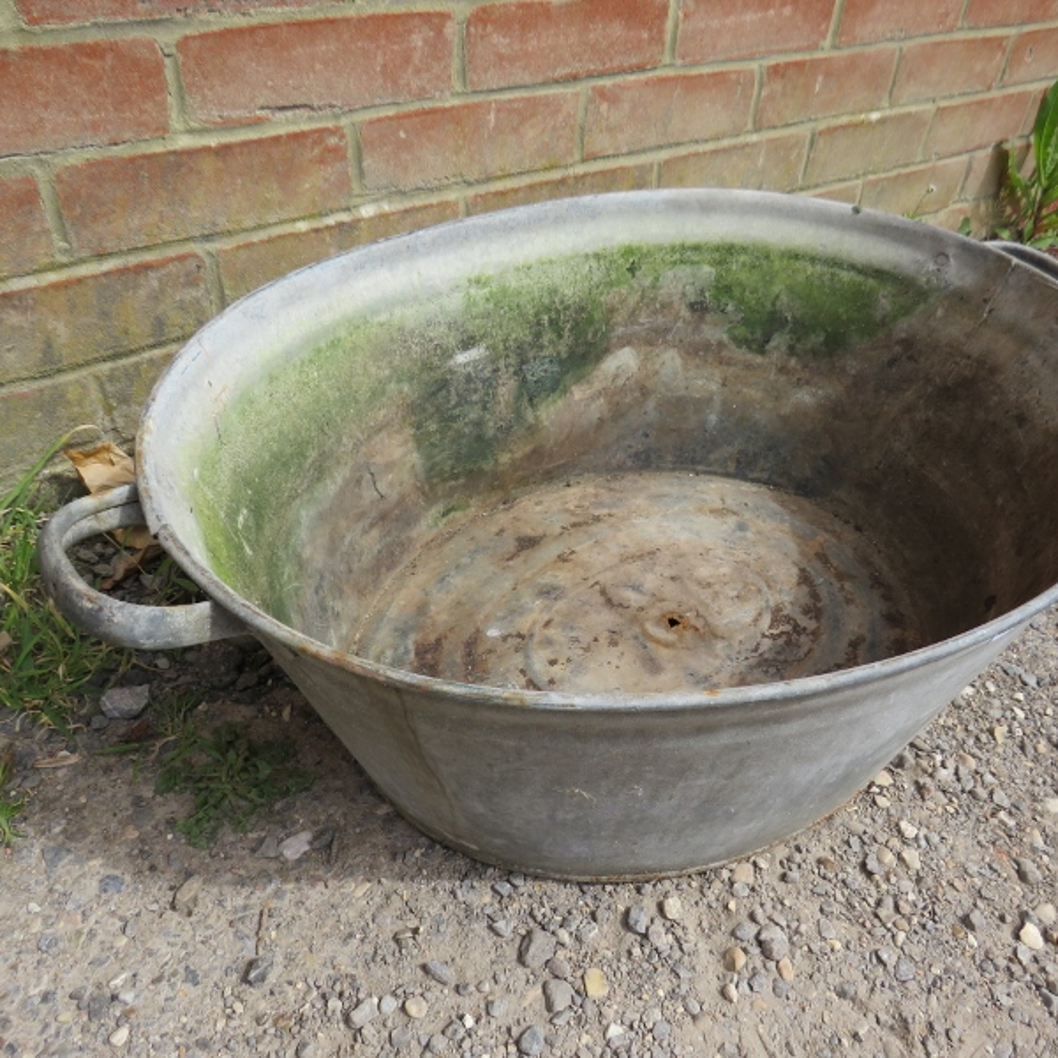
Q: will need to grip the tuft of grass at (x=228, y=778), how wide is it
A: 0.088 metres
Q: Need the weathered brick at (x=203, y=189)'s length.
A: 0.192 metres
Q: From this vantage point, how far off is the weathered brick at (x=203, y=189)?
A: 0.839 metres
